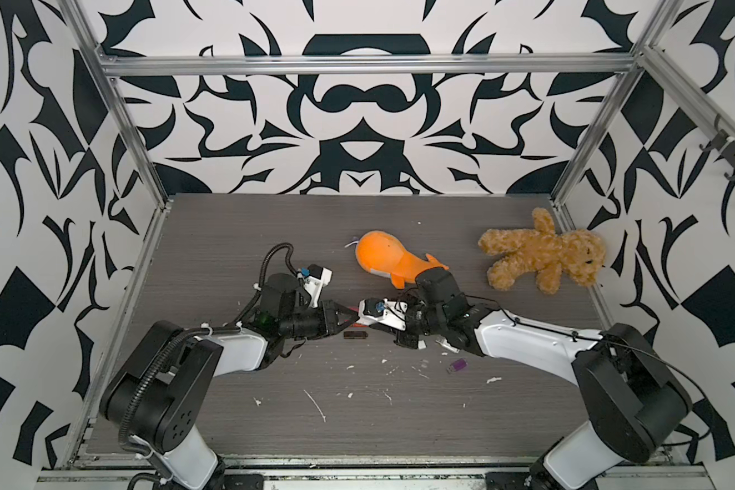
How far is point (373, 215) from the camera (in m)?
1.236
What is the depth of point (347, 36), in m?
0.896
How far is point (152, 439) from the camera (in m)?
0.455
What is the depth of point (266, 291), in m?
0.727
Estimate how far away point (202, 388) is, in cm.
48.4
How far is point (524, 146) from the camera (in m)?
1.145
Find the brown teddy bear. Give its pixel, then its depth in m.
(577, 256), 1.000 m
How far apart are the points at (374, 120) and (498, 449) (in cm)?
78.9
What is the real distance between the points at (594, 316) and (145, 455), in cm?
97.7
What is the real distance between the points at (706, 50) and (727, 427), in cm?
67.3
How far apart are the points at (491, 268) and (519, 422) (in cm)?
33.8
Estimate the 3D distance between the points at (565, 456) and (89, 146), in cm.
107.6
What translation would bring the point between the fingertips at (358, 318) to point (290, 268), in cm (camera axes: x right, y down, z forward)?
-13.9, -10.6, -3.0
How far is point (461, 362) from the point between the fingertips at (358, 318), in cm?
24.9
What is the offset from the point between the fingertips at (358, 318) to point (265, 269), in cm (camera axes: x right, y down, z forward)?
-16.9, -11.0, -14.9
